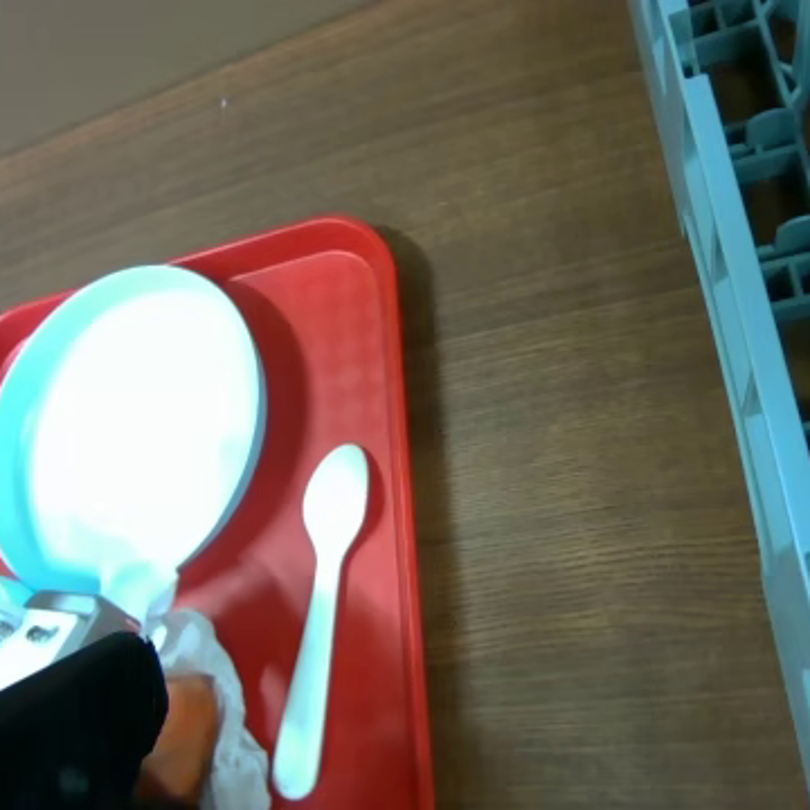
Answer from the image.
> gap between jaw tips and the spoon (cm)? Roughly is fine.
26
